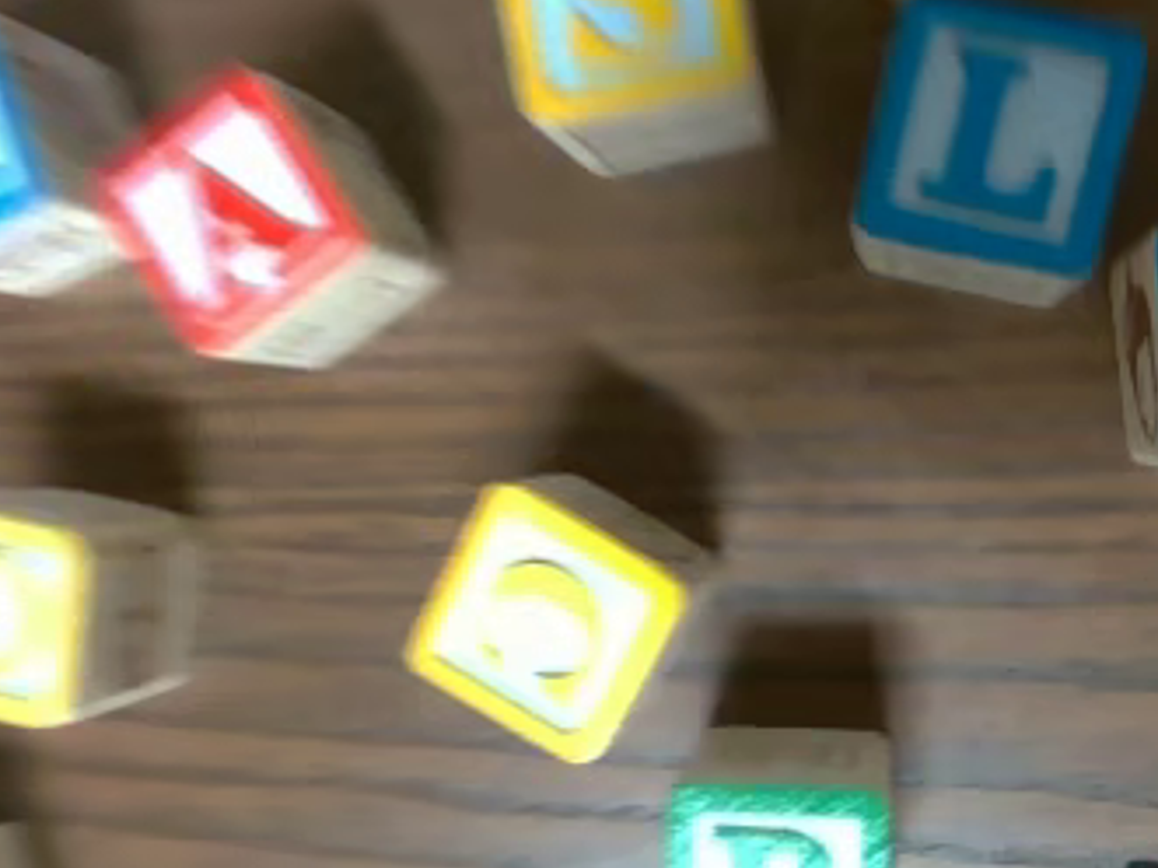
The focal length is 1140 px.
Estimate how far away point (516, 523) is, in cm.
15.3
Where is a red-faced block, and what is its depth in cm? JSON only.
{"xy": [253, 204], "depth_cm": 15.3}
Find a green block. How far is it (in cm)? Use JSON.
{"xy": [781, 852], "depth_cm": 15.2}
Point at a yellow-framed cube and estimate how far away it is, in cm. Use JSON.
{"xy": [558, 607], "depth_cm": 15.3}
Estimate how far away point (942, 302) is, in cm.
17.2
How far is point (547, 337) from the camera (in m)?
0.180
